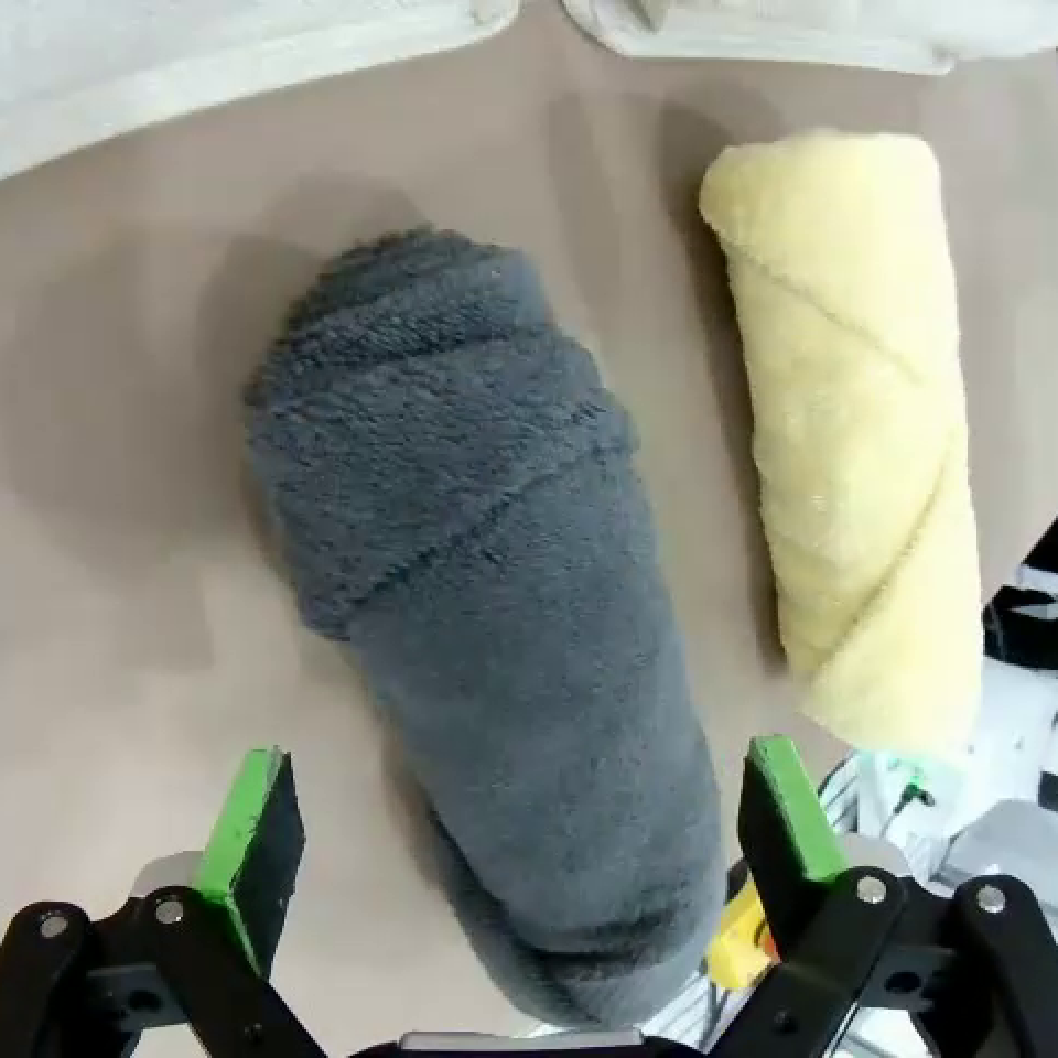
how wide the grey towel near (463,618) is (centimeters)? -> 6.8
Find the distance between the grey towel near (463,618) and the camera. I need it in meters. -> 0.148
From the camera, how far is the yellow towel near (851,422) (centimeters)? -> 23.0
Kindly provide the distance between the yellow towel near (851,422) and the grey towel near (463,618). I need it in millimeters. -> 150
